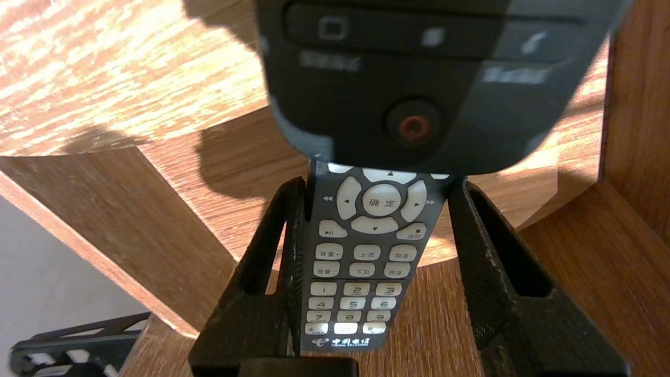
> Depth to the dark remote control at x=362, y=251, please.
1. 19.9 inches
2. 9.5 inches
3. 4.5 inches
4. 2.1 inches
3
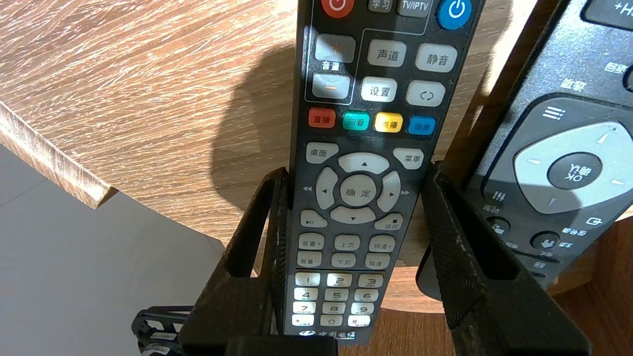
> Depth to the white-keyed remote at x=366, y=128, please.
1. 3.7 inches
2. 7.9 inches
1
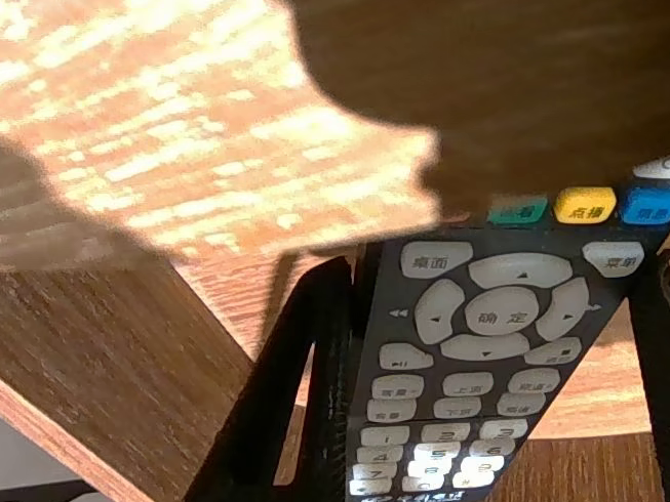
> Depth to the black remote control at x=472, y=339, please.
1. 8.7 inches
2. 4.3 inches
2
